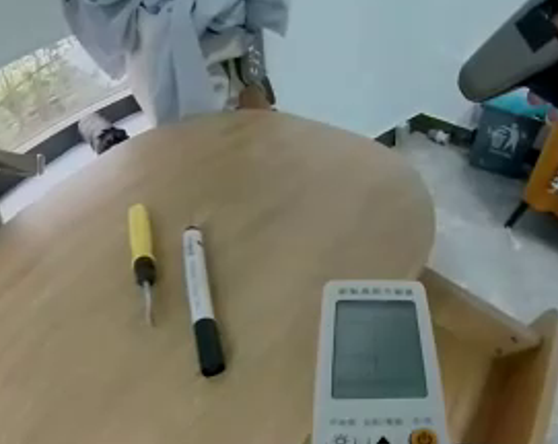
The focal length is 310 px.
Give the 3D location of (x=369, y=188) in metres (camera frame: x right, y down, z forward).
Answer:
(0.095, -0.039, 0.330)

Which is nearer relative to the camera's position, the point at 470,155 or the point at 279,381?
the point at 279,381

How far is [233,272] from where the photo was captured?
0.26 metres

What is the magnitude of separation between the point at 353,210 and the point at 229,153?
0.649ft

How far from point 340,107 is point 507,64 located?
2.922 ft

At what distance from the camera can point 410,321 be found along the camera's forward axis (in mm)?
97

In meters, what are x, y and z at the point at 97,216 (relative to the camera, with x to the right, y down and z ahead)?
(-0.208, -0.013, 0.364)

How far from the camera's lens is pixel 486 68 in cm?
15.3

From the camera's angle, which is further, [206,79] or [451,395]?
[206,79]

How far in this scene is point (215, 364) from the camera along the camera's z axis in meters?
0.19

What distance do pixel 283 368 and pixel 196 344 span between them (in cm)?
6.1

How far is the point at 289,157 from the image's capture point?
1.304 ft

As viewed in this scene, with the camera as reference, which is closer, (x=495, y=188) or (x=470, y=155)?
(x=495, y=188)

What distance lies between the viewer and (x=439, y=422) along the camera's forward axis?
7.3 cm

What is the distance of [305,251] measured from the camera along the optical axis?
0.27 m

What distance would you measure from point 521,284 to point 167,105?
94.0 centimetres

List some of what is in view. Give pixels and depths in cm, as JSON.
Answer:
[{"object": "white remote", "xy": [379, 393], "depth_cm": 8.4}]

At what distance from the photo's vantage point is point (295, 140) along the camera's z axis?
431mm
